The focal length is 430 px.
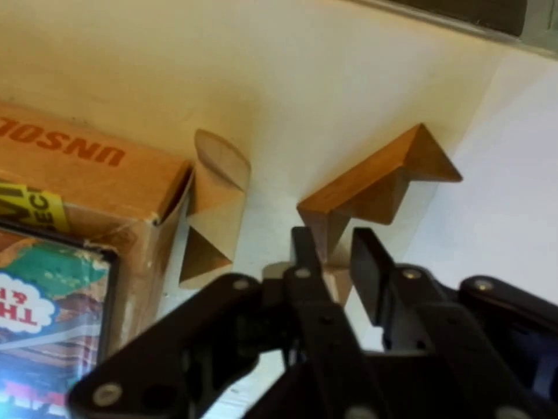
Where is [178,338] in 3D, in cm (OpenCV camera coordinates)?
(-2.3, 2.9, 9.6)

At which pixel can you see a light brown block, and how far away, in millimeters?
(220, 203), 169 millimeters

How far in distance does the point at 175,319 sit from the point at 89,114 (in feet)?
0.367

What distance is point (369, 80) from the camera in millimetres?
166

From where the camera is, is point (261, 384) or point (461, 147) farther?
point (261, 384)

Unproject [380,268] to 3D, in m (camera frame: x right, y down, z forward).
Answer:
(0.032, 0.019, 0.137)

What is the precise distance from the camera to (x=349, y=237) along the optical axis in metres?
0.198

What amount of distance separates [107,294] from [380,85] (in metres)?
0.127

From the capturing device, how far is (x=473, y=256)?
20.6 centimetres

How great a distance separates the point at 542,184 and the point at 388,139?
0.226ft

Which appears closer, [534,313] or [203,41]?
[534,313]

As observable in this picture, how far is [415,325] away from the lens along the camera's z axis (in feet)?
0.338

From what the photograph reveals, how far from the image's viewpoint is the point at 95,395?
79 millimetres

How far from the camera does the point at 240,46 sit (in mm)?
160

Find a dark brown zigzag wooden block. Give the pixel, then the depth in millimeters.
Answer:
(372, 180), 175 millimeters

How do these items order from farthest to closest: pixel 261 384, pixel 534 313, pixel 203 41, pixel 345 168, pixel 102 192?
pixel 261 384, pixel 345 168, pixel 203 41, pixel 102 192, pixel 534 313

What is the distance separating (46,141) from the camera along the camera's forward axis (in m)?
0.152

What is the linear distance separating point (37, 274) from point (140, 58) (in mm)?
89

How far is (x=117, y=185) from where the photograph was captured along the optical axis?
14.4 cm
